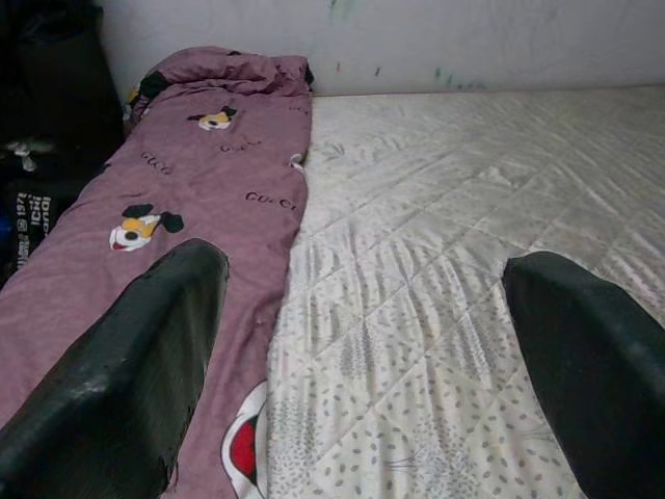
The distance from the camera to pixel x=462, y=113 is 46.7 inches.
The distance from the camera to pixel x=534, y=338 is 3.5 inches.
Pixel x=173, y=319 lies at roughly 2.7 inches from the camera.
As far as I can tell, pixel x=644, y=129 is 42.7 inches from the camera.
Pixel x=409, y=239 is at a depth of 28.5 inches.
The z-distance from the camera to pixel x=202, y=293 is 3.3 inches.
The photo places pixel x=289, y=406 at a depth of 19.0 inches.
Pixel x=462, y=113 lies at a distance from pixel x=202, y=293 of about 48.4 inches.
